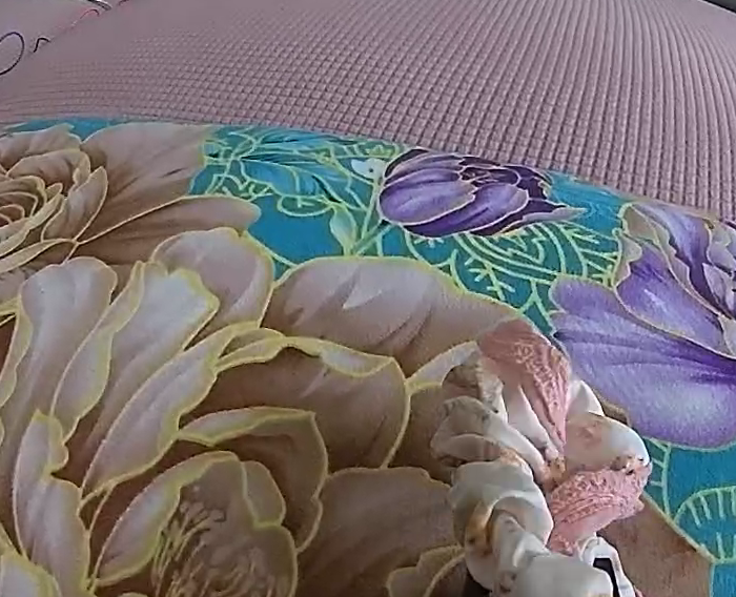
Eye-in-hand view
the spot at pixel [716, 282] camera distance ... 22.0 cm
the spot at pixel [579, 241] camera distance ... 23.7 cm
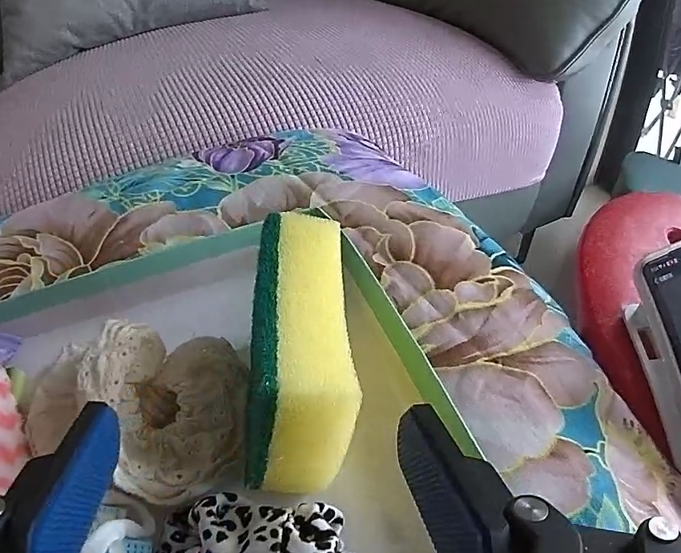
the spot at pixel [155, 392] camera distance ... 18.9 cm
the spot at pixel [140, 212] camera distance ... 32.8 cm
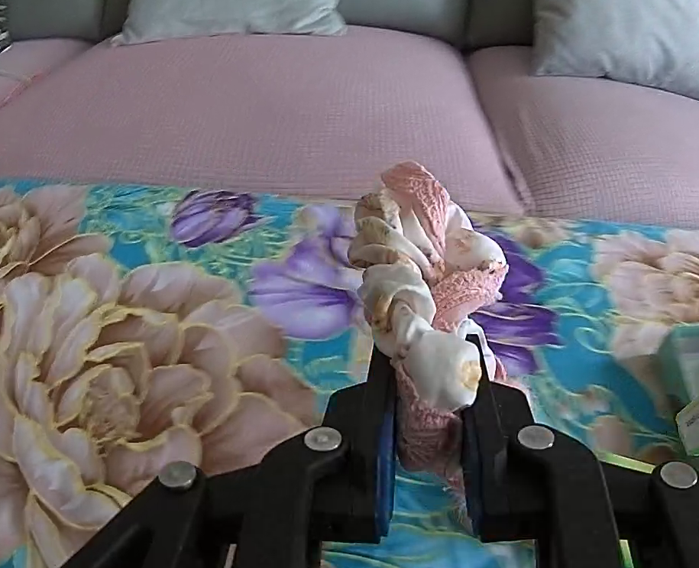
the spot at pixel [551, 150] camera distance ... 48.7 cm
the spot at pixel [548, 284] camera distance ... 31.9 cm
